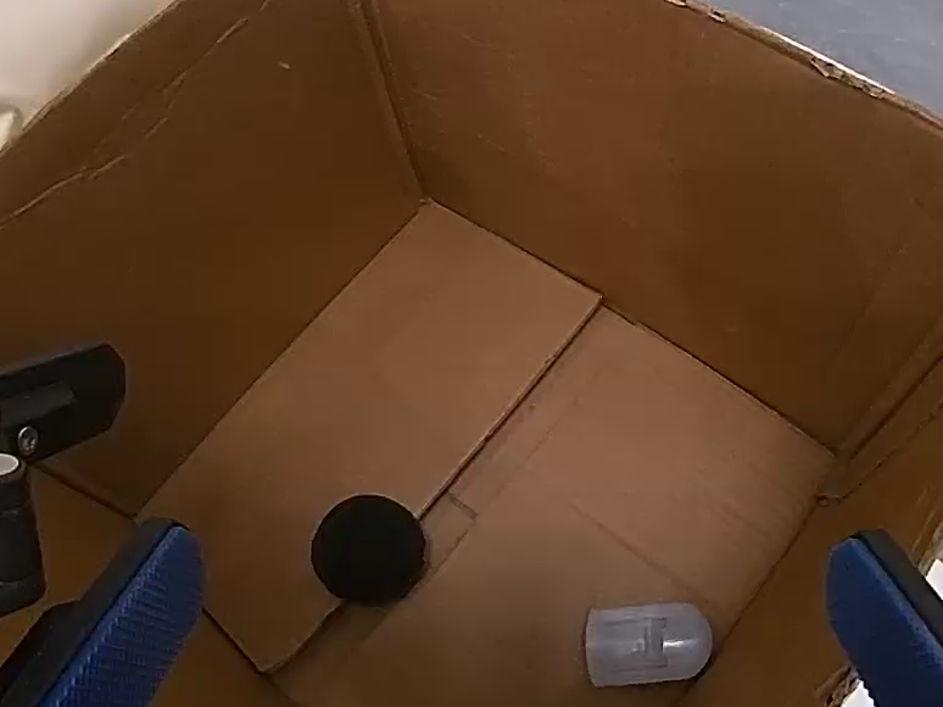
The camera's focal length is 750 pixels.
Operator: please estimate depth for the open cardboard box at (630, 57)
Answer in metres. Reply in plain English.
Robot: The depth of the open cardboard box at (630, 57) is 0.247 metres.
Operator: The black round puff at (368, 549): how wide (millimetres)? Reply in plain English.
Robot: The physical width of the black round puff at (368, 549) comes out to 55 millimetres.
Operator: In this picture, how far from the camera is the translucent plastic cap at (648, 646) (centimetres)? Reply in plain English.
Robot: In camera coordinates, the translucent plastic cap at (648, 646) has a depth of 30.3 centimetres.
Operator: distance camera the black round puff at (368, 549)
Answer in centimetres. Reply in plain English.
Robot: From the viewpoint of this photo, the black round puff at (368, 549) is 33.6 centimetres away.
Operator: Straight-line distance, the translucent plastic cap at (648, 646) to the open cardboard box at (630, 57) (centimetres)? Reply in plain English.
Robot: As the crow flies, the translucent plastic cap at (648, 646) to the open cardboard box at (630, 57) is 24.1 centimetres.
